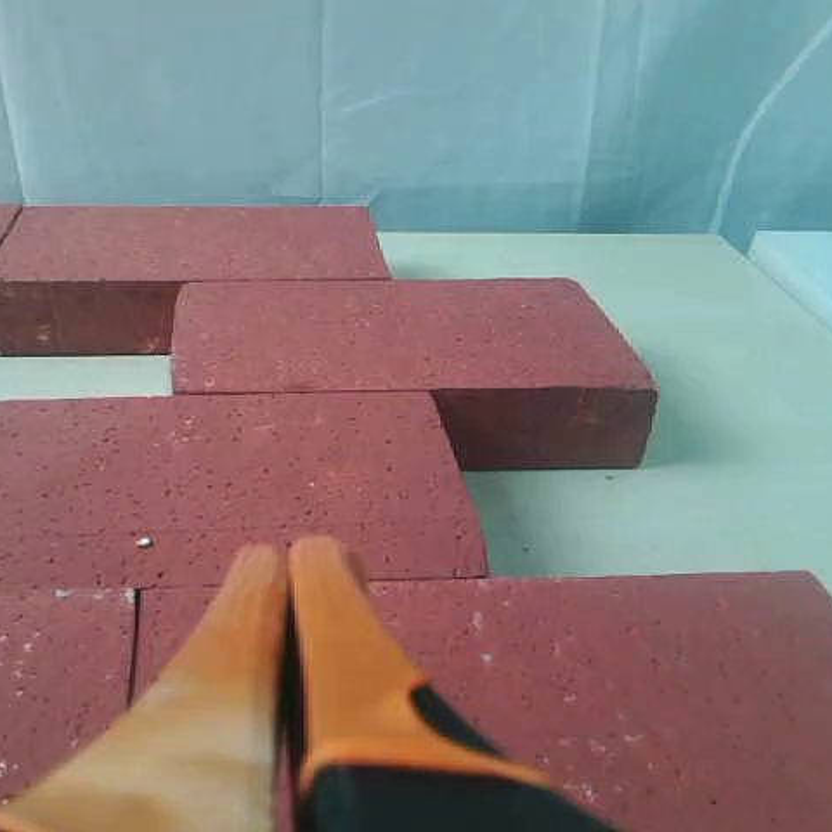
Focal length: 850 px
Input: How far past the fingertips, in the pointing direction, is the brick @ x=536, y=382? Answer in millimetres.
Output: Something like 277 mm.
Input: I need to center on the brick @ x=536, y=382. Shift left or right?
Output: It's right for the brick @ x=536, y=382.
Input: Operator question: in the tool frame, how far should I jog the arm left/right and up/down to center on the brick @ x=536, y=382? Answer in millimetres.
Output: It's 117 mm to the right and 71 mm down in the gripper's frame.
